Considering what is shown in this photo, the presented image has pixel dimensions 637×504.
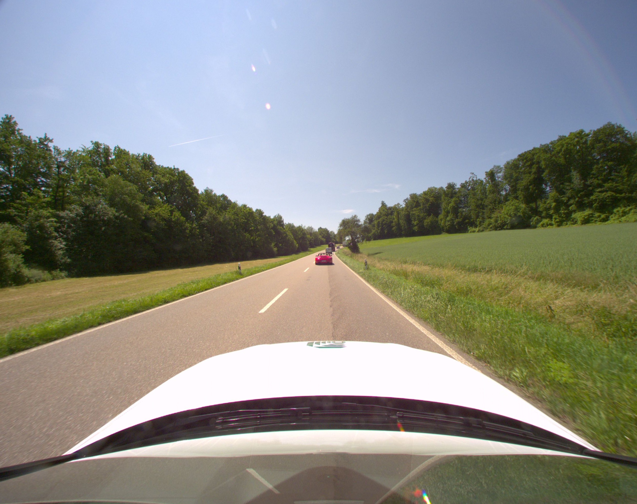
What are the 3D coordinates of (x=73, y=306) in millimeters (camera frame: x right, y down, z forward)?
(-11889, 2615, 11349)

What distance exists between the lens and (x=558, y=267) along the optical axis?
12.3 m

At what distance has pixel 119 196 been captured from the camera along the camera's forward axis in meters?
41.2

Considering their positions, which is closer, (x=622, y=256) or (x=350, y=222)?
(x=622, y=256)

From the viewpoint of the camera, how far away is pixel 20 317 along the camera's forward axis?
944 cm

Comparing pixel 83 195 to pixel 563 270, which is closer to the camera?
pixel 563 270

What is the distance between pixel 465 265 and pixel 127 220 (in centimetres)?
5070

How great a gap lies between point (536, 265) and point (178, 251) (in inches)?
2367

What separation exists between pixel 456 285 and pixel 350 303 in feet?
18.6

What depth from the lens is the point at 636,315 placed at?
384 cm

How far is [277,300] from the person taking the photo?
745 cm

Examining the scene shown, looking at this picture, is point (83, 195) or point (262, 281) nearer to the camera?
point (262, 281)

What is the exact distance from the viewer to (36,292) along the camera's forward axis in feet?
59.7

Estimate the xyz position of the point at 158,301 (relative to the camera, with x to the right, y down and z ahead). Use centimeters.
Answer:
(-533, 164, 773)

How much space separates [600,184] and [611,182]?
7.70ft

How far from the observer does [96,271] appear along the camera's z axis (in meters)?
37.2

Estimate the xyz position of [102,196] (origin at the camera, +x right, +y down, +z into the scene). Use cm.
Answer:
(-3885, -933, 4190)

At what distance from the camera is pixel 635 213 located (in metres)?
67.8

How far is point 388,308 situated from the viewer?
20.9ft

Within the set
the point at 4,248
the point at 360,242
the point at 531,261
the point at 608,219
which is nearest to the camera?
the point at 531,261

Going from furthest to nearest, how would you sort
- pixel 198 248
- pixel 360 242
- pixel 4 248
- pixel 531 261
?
pixel 360 242 → pixel 198 248 → pixel 4 248 → pixel 531 261

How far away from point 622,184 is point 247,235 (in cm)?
11675

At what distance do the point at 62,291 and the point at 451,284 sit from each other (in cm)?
2588
